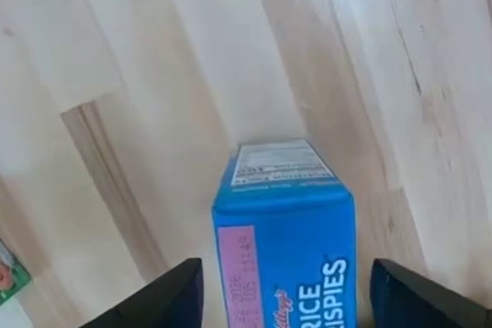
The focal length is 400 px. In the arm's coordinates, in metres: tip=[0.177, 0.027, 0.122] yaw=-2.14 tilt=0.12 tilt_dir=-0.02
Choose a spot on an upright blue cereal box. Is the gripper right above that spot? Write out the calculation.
Upright blue cereal box: at (284, 280)
Where the gripper would land: (289, 258)
Gap right in the image ~ -0.002 m
Gap up in the image ~ -0.007 m
Image right, in the arm's axes = (cos(yaw), sin(yaw)) = (cos(-2.14), sin(-2.14)) = (-0.539, -0.842)
Image up, in the arm's axes = (-sin(yaw), cos(yaw)) = (0.842, -0.539)
Move = gap right * image right + gap up * image up = -0.002 * (-0.539, -0.842) + (-0.007) * (0.842, -0.539) = (-0.005, 0.005) m
Goal = tip + move = (0.177, 0.027) + (-0.005, 0.005) = (0.172, 0.032) m
Distance to move = sqrt((-0.005)**2 + 0.005**2) = 0.007 m
Lined up (within 0.02 m)? 0.007 < 0.02, so yes
